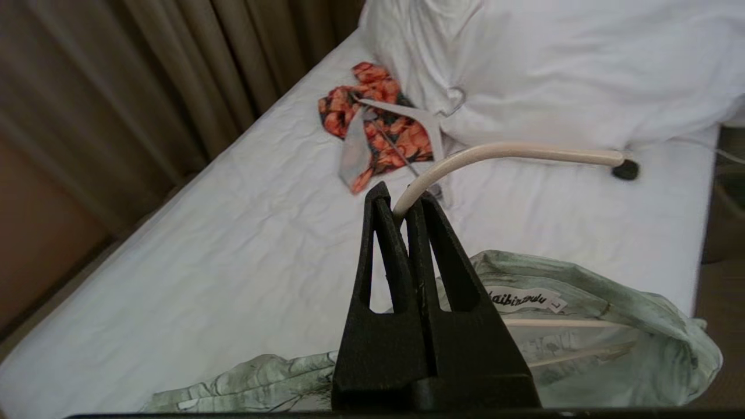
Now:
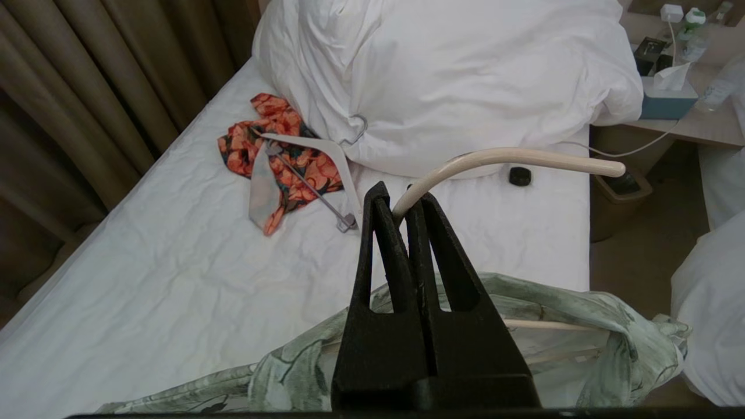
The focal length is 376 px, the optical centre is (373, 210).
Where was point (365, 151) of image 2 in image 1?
[461, 124]
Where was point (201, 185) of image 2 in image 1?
[298, 141]
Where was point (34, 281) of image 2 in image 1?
[147, 214]
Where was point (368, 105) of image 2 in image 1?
[471, 77]
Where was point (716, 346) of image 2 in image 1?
out of view
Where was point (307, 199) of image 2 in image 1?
[396, 165]
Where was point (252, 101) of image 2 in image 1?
[354, 69]
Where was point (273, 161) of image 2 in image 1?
[367, 126]
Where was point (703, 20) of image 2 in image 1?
out of view
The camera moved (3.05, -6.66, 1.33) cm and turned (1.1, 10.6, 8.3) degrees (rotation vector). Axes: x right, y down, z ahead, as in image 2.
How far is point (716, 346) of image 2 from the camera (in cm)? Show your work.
Match in image 1: out of view, so can't triangulate
Estimated depth ≈ 87.6 cm
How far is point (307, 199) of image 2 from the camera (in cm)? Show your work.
Match in image 1: (396, 165)
Lens distortion: small
With the camera's turn undone = (396, 165) rotated by (-1.1, -10.6, -8.3) degrees = (320, 174)
Disparity in y = 174 − 199 = -25 px
Pixels from centre = 174 − 210 = -36 px
Depth = (focal length × move down − pixels from centre × move ahead) ÷ disparity = (376 × (-6.66) − (-36) × 1.33) ÷ (-25) = (-2504.16 − (-47.88)) ÷ (-25) = -2456.28 ÷ (-25) = 98.3 cm
